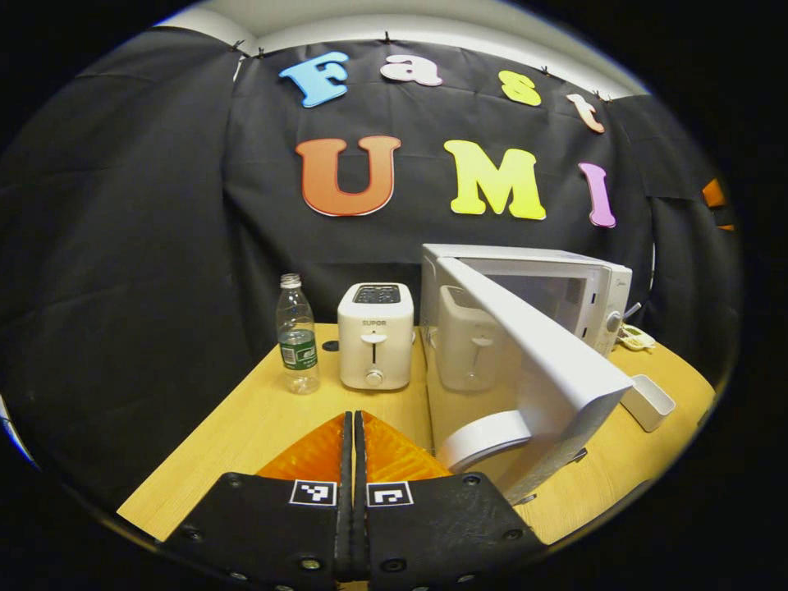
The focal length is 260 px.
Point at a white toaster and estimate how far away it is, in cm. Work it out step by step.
Location: (376, 309)
Edge pixels: (339, 336), (413, 336)
Span in the image = 413 - 339 = 74 px
Real span ~ 10.9 cm
Depth = focal length * real span / span in the image = 260 * 10.9 / 74 = 38.3 cm
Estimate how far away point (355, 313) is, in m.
0.373
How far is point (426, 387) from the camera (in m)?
0.405
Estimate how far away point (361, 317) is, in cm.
36.9
